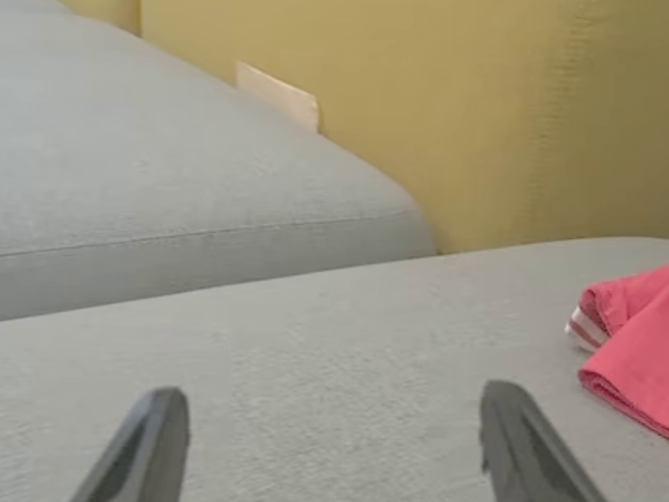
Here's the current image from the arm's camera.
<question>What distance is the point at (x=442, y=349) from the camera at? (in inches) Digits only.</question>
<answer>14.5</answer>
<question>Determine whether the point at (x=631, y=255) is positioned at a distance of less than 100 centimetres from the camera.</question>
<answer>yep</answer>
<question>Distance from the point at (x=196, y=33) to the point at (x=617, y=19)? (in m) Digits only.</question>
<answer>0.829</answer>
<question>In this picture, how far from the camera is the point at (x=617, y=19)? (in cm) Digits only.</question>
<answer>67.5</answer>
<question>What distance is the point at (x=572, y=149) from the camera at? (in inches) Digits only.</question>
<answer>28.1</answer>
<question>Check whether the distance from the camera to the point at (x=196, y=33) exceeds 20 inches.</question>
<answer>yep</answer>
